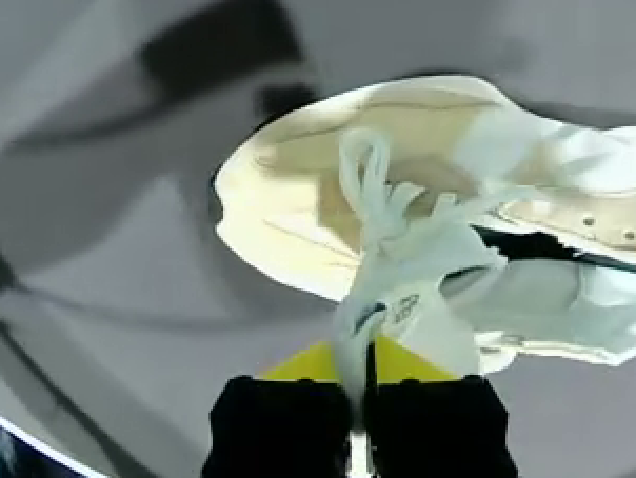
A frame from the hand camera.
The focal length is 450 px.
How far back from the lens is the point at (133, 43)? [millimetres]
248 mm

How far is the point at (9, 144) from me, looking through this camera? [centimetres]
30.2 cm

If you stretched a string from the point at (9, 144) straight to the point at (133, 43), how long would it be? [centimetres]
15.9 cm

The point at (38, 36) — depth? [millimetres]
265 mm

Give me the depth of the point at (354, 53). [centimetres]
21.9 cm

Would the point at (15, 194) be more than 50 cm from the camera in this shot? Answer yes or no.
no

